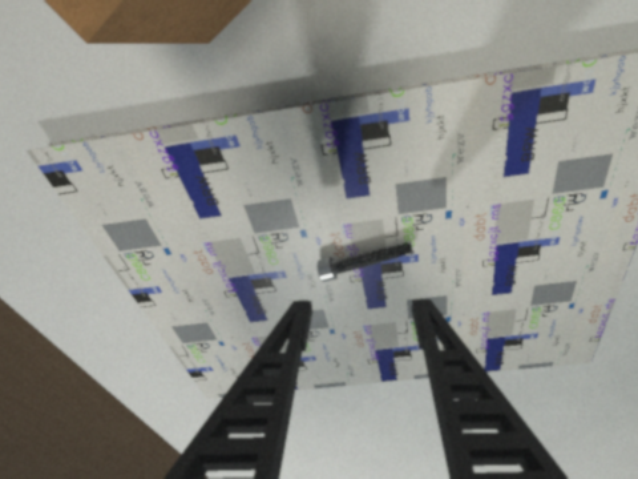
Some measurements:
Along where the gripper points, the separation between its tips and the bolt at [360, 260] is 1.1 in.
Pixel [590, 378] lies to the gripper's right.
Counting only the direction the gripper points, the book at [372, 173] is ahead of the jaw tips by 1.3 in.
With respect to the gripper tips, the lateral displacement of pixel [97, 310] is 5.2 in left.
